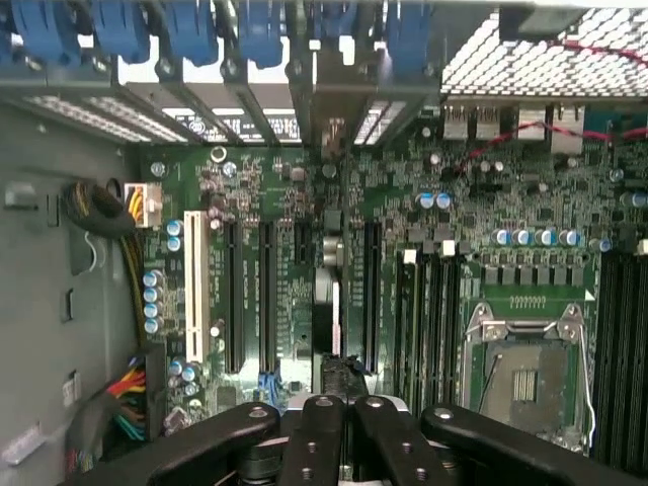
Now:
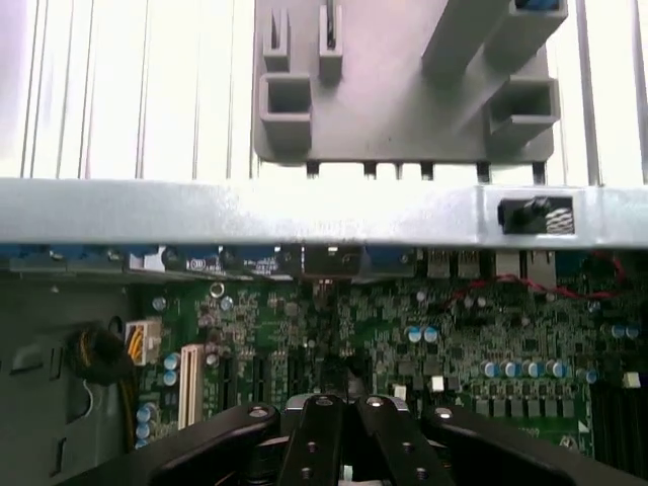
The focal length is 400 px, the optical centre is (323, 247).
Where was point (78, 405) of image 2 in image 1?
[82, 259]
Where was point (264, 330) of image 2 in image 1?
[269, 197]
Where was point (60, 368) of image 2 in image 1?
[58, 216]
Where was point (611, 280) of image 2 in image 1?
[638, 148]
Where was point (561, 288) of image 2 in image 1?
[584, 155]
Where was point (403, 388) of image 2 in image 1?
[413, 251]
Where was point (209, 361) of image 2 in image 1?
[213, 226]
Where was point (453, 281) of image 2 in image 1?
[469, 145]
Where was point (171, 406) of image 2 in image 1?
[177, 272]
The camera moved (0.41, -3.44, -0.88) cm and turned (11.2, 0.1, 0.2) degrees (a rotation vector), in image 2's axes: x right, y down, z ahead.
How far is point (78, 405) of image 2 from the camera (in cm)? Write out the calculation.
In image 1: (82, 259)
Lens distortion: small
With the camera's turn undone = (82, 259) rotated by (-11.2, -0.1, -0.2) degrees = (75, 340)
Shift in y = 340 - 405 = -65 px
Pixels from centre = 340 - 247 = 93 px
Depth = (focal length * move down - pixels from centre * move ahead) / shift = (400 * (-3.44) - 93 * (-0.88)) / (-65) = (-1376 - (-81.84)) / (-65) = -1294.16 / (-65) = 19.9 cm
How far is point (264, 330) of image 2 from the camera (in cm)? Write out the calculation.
In image 1: (269, 197)
Lens distortion: small
With the camera's turn undone = (269, 197) rotated by (-11.2, -0.1, -0.2) degrees = (269, 276)
Shift in y = 276 - 330 = -54 px
Pixels from centre = 276 - 247 = 29 px
Depth = (focal length * move down - pixels from centre * move ahead) / shift = (400 * (-3.44) - 29 * (-0.88)) / (-54) = (-1376 - (-25.52)) / (-54) = -1350.48 / (-54) = 25.0 cm
